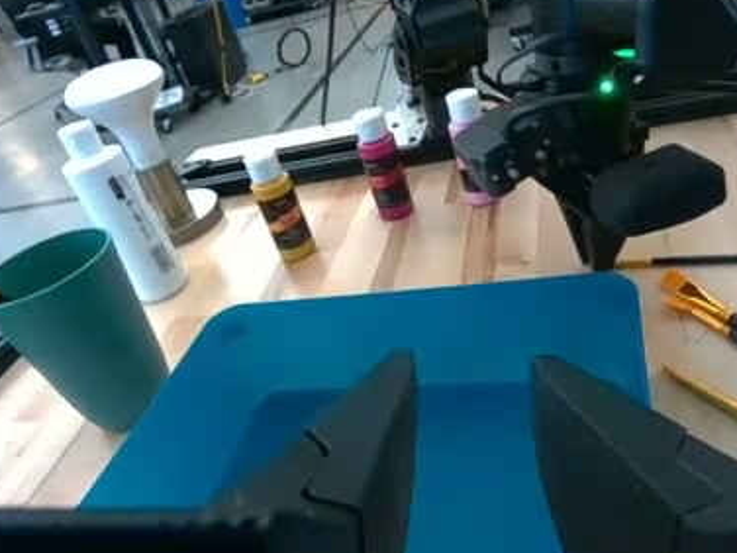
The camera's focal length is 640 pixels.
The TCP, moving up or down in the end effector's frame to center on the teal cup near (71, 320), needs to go 10.0 cm down.
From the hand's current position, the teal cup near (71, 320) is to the left.
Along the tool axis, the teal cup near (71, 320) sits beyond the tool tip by 23.7 cm.
